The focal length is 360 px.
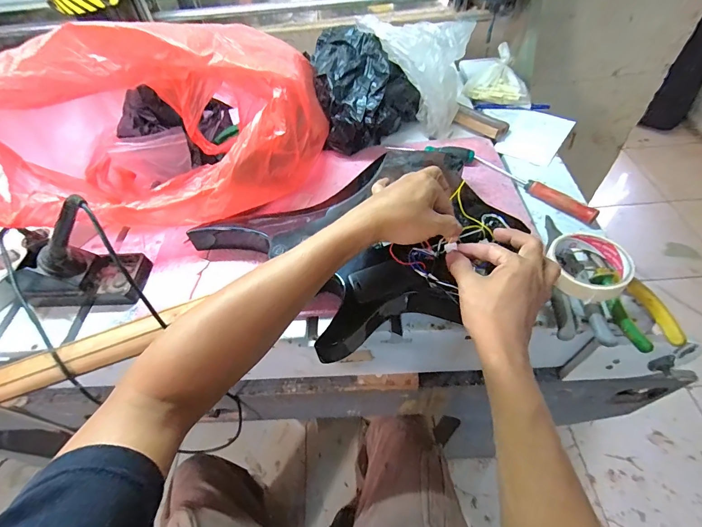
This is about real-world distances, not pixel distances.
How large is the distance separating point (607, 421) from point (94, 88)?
1.39 meters

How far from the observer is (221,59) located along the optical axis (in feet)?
1.41

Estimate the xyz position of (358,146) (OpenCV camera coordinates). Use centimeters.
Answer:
(1.2, -20.4, 61.9)

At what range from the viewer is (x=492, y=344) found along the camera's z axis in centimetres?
32.2

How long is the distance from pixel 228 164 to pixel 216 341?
283mm

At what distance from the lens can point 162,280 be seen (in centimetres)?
48.8

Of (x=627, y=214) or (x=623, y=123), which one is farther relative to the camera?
(x=627, y=214)

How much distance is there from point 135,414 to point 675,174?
2.32 metres

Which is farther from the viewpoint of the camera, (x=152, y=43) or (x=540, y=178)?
(x=540, y=178)

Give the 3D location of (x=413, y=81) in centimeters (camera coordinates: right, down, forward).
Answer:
(9.9, -29.0, 56.8)

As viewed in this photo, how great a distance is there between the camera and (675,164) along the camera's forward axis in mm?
1718

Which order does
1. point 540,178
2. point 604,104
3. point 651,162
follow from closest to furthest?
1. point 540,178
2. point 604,104
3. point 651,162

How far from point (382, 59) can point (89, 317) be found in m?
0.57

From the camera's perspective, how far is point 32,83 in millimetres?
420

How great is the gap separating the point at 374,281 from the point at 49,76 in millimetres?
455

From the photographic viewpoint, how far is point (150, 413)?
0.26 m

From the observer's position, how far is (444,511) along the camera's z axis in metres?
0.53

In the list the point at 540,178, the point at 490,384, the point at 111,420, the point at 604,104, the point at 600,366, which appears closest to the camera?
the point at 111,420

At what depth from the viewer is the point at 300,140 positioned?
0.50 metres

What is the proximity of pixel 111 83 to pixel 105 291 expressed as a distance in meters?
0.27

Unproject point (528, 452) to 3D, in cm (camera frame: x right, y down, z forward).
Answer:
(15.0, 15.9, 30.0)

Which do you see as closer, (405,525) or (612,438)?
(405,525)

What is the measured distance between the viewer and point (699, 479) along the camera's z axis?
94.2 centimetres
